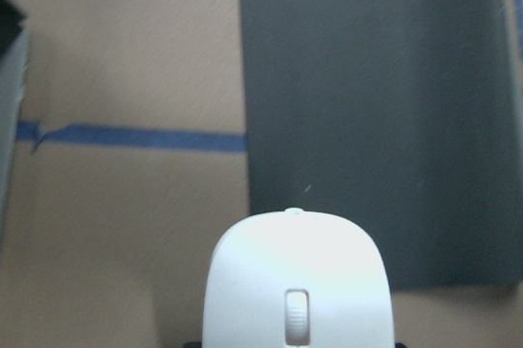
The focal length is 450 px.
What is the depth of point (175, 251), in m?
0.211
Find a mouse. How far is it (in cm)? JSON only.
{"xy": [292, 285], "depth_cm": 13.5}
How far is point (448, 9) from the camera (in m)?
0.259
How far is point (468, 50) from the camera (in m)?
0.252
